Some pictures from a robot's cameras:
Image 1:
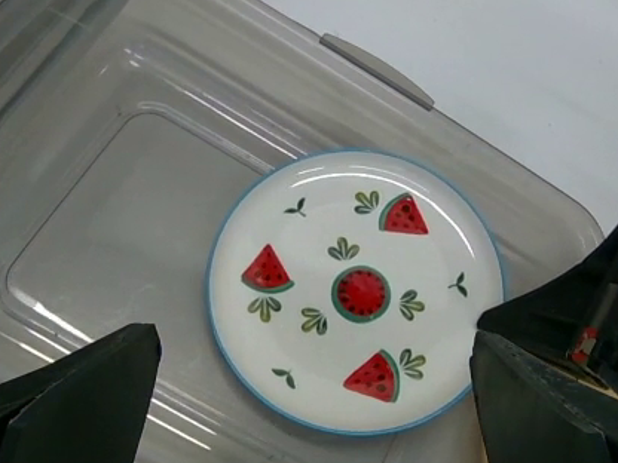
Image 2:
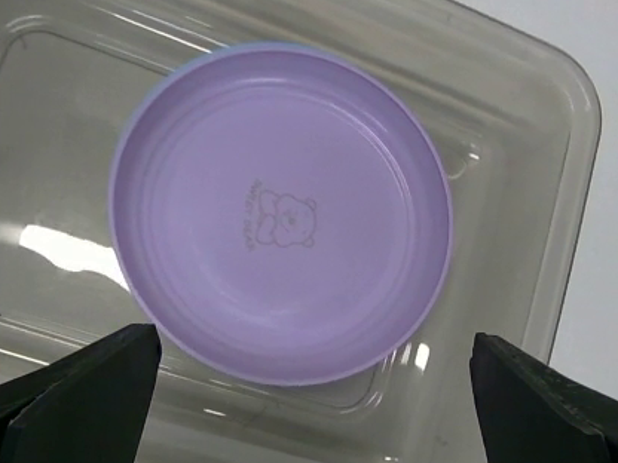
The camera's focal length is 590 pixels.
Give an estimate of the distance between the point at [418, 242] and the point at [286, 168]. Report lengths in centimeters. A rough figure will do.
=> Around 9 cm, point to point.
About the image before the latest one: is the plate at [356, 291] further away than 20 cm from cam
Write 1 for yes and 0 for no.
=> 1
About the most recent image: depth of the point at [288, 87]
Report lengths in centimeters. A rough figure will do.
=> It's roughly 34 cm from the lens.
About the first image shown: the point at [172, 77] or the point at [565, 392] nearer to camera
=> Pretty sure it's the point at [565, 392].
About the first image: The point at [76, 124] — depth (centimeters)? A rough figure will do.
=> That's 43 cm.
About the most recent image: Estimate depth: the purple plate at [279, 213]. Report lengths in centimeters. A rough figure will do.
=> I'd estimate 33 cm.
